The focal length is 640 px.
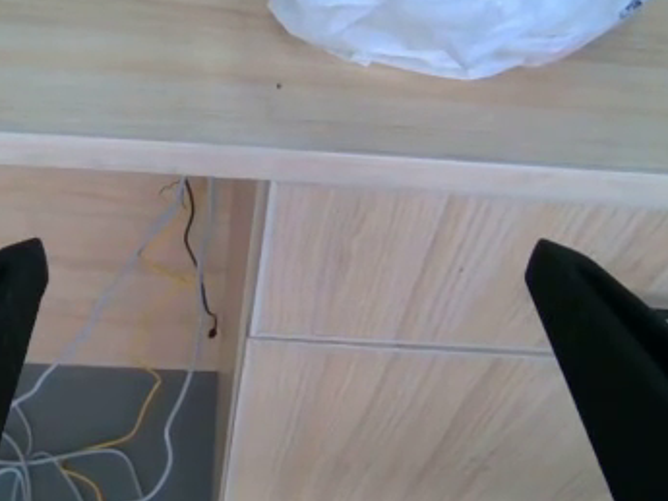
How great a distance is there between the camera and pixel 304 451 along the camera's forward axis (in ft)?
1.655

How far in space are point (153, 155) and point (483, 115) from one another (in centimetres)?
16.4

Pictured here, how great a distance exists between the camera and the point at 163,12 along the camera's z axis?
349 millimetres

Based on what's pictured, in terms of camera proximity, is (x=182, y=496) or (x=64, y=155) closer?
(x=64, y=155)

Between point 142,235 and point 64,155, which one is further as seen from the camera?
point 142,235

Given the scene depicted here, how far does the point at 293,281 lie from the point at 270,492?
0.278 m

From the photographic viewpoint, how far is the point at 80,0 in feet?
1.128

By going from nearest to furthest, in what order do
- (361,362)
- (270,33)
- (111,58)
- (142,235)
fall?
(111,58) < (270,33) < (361,362) < (142,235)

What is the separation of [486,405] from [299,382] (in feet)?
0.447

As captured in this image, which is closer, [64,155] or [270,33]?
[64,155]

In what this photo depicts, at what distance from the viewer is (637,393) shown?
10.1 cm

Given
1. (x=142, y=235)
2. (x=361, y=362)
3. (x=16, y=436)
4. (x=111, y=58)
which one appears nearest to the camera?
(x=111, y=58)

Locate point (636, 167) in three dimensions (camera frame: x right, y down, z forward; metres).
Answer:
(0.136, -0.038, 0.315)

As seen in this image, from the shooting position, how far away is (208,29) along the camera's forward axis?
342 millimetres

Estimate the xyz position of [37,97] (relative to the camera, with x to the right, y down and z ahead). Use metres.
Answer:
(-0.133, -0.069, 0.274)

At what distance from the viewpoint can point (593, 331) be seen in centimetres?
11.4

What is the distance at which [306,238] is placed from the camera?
1.118 ft

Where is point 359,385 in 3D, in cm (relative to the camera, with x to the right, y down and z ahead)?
(1.6, 9.3, 44.0)

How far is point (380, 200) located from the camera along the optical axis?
325 millimetres

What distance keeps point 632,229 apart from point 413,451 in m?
0.249

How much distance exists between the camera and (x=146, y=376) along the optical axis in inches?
47.09

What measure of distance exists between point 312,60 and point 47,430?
3.334 feet

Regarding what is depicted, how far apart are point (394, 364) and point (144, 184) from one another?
592mm
